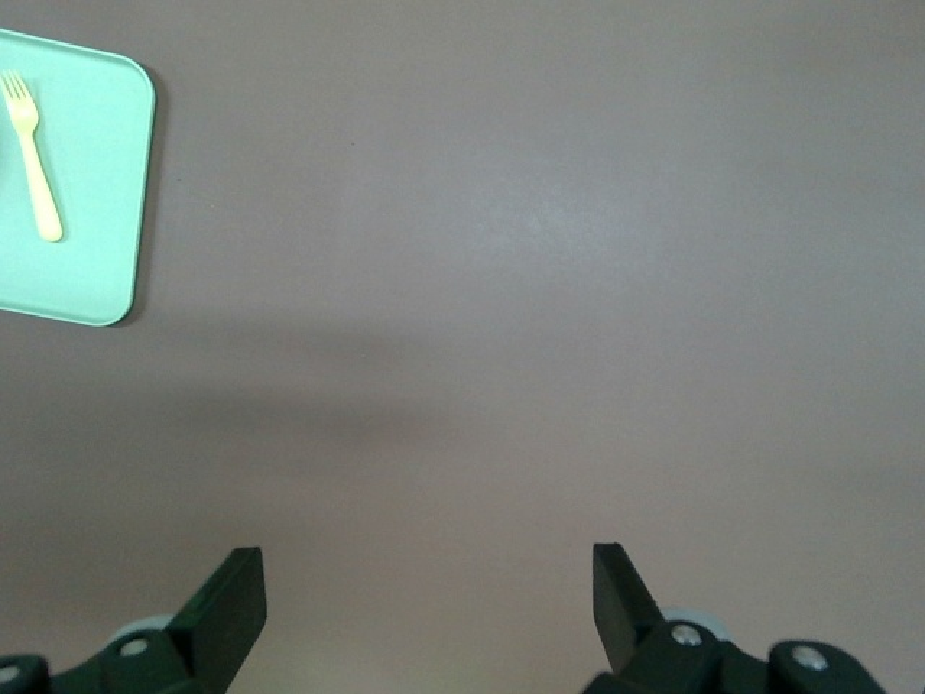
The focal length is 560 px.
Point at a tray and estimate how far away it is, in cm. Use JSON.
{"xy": [94, 94], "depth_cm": 54.3}
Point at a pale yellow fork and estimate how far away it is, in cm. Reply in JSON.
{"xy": [23, 114], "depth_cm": 54.1}
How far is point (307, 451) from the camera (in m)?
0.605
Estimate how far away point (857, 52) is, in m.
0.569
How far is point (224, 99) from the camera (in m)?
0.551
